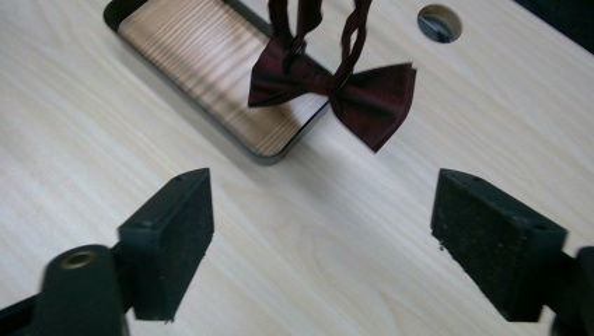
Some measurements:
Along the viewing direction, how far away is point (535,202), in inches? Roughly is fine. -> 11 in.
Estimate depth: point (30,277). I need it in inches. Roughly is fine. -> 9 in.
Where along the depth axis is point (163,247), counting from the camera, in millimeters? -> 65 mm.
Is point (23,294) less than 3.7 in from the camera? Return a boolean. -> False
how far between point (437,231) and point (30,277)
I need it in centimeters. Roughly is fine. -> 29 cm.
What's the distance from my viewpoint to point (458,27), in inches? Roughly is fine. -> 13 in.
